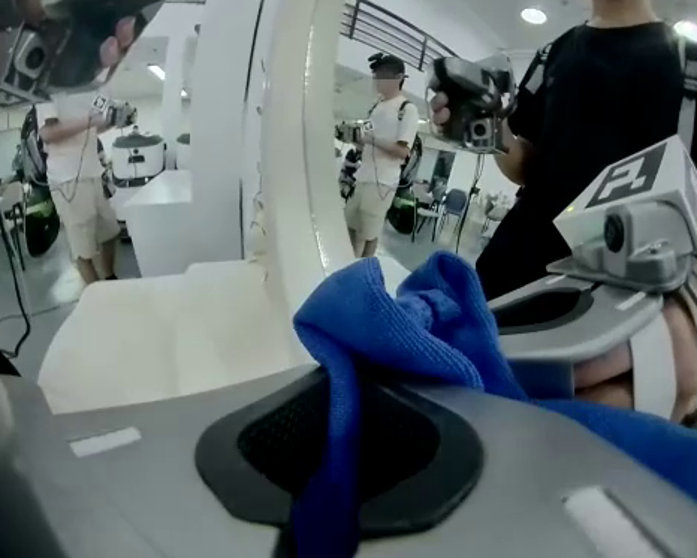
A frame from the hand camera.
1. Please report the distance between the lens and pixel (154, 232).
approximately 36.2 inches
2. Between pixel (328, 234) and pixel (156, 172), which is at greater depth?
pixel (156, 172)
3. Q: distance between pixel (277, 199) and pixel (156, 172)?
approximately 100.6 inches
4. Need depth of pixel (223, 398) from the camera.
approximately 2.7 inches
